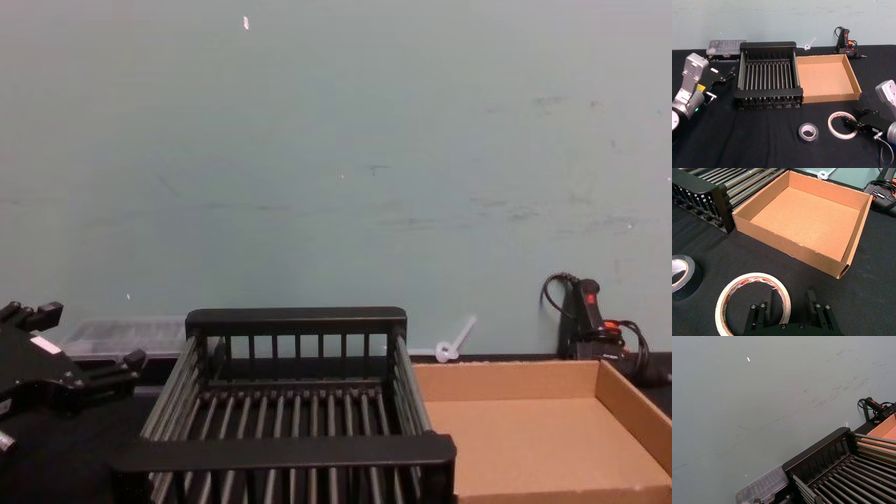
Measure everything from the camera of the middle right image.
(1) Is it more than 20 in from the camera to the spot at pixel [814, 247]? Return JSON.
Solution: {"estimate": false}
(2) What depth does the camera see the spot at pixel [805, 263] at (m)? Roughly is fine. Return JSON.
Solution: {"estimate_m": 0.22}
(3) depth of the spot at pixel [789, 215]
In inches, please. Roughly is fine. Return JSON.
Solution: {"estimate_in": 11}
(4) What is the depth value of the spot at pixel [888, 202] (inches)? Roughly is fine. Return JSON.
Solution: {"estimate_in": 11}
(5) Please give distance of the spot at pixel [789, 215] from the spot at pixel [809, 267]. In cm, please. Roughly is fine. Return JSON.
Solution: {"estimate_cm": 13}
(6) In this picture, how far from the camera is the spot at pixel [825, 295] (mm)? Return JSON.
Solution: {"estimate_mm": 190}
